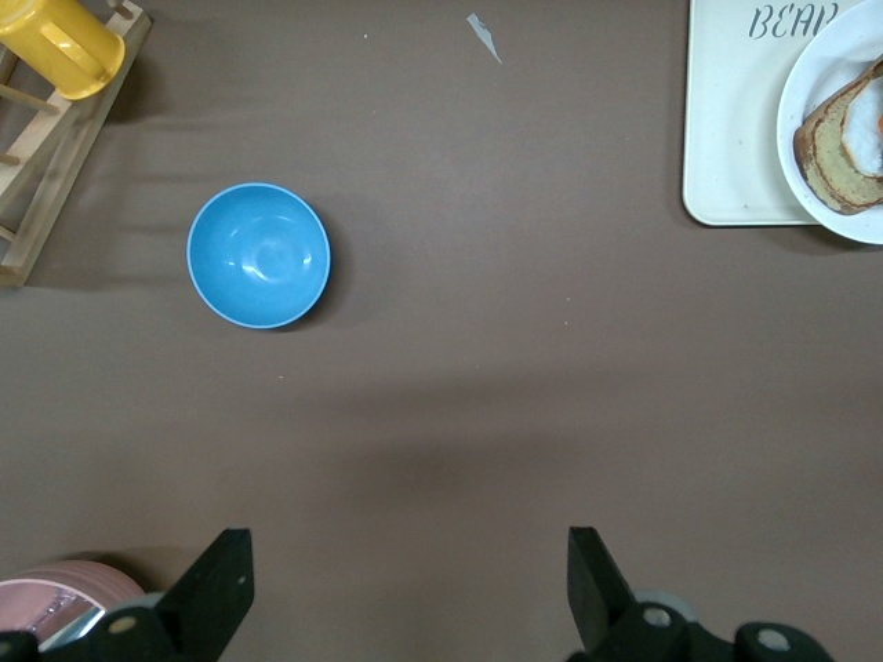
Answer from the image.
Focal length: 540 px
Input: I need the width of the blue bowl at (258, 251). Answer in centimetres. Digits only.
Output: 13.1
Input: Report the depth value at the plate at (835, 58). Answer in centimetres. Digits only.
Output: 50.9
Input: Between the plate at (835, 58) and the egg slice at (862, 124), what's the distance (centimetres)? Digits only.
Output: 7.3
